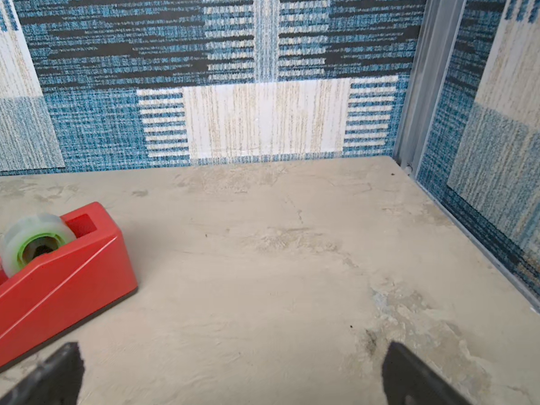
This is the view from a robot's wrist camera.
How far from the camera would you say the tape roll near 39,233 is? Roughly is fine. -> 23 cm
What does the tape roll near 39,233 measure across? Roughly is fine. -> 3 cm
